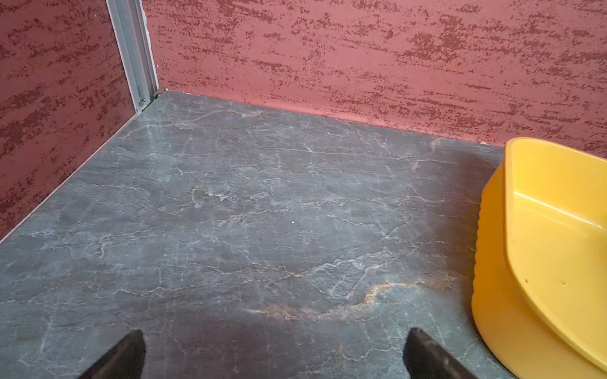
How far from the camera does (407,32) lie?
1.225 feet

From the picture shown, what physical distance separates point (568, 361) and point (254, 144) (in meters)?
0.31

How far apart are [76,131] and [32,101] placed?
6.5cm

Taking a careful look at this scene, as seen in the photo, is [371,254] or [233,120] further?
[233,120]

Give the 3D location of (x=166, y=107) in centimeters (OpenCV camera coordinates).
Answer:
(-20.4, -11.4, 37.2)

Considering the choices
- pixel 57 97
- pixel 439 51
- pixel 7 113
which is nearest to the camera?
pixel 7 113

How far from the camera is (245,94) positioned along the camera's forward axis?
0.44 m

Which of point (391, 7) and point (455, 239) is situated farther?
point (391, 7)

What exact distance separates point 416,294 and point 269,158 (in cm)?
20.5

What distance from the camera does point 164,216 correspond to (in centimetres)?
23.7

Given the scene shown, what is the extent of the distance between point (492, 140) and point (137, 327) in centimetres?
54.3

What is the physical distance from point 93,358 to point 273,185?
20.2 cm

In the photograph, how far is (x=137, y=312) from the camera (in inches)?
6.88

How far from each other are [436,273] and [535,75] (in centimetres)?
33.1

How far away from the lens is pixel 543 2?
0.35 meters

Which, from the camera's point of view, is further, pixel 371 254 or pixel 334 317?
pixel 371 254

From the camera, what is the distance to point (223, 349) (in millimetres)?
170

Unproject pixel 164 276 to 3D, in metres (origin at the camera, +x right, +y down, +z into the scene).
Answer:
(-0.111, 0.065, 0.197)

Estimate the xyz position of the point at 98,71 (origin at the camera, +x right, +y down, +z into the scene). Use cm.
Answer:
(-28.5, -15.5, 33.8)

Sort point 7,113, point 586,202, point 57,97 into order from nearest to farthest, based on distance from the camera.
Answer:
point 7,113, point 57,97, point 586,202

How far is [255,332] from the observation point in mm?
182

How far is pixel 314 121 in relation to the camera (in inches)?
16.08

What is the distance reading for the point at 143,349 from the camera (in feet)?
0.29
